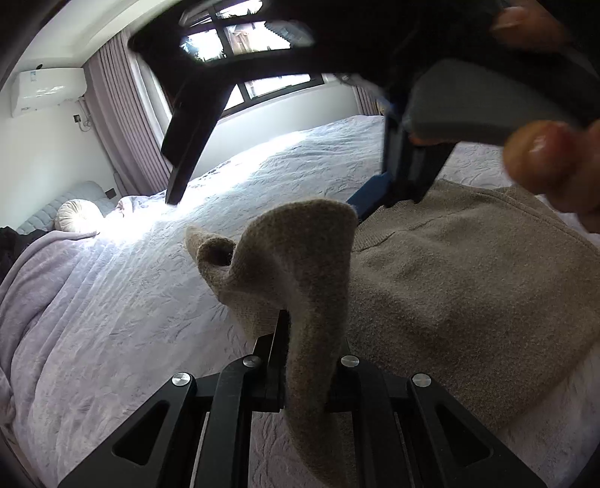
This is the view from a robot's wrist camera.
For this image, determine the depth of the brown knit sweater at pixel (450, 282).
Answer: It's roughly 14.7 centimeters from the lens.
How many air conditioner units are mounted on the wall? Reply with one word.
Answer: One
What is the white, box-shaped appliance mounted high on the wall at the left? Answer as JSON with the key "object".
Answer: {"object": "air conditioner"}
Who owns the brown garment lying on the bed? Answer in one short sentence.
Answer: The photo can't tell me who owns it.
Find the depth of the spot at (432, 247).
Answer: Roughly 18.5 centimeters.
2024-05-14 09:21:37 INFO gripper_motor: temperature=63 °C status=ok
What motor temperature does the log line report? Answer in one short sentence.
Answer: The log line reports a motor temperature of 63 °C.
